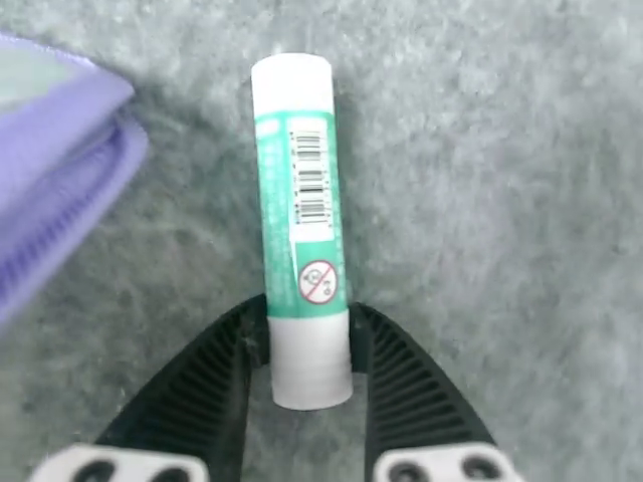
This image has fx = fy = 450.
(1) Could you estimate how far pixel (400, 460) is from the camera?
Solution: 74 mm
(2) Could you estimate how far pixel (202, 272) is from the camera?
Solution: 123 mm
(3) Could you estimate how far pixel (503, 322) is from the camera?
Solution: 126 mm
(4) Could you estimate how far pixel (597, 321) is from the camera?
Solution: 128 mm
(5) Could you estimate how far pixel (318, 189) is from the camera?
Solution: 111 mm
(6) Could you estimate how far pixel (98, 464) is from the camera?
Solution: 69 mm
